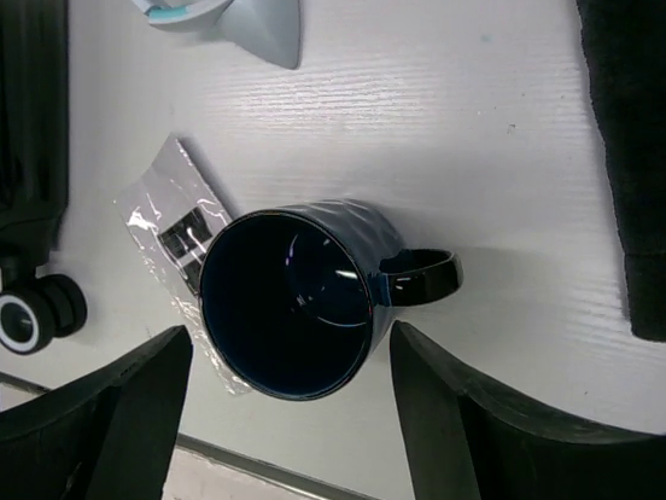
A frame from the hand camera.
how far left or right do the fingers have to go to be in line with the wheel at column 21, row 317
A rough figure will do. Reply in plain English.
That's 214 mm left.

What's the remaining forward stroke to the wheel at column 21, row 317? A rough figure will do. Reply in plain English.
126 mm or so.

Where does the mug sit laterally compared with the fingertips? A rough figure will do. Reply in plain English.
3 mm right to line up with the mug.

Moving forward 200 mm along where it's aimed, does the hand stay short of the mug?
no

